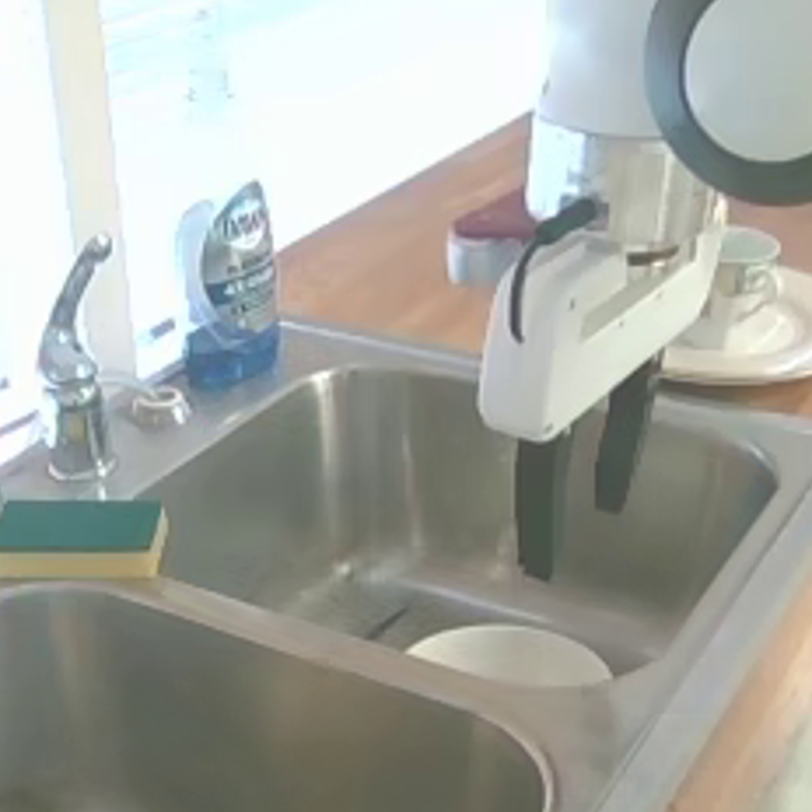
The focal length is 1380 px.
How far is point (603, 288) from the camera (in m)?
0.63
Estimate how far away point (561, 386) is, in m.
0.62
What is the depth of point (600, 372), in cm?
65.5
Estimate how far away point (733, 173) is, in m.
0.51
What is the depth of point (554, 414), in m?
0.62
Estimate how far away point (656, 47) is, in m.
0.51
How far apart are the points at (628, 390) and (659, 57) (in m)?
0.25
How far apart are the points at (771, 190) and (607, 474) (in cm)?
27.3
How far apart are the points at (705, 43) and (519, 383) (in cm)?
16.8
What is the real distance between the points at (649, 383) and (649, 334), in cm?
4.9
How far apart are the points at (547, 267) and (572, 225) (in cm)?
2.4
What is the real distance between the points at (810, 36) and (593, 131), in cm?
14.4
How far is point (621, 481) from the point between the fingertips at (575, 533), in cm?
4.4
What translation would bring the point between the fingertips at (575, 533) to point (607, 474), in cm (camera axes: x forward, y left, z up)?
2.0, -2.1, 3.4
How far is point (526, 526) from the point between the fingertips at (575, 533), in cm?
5.7
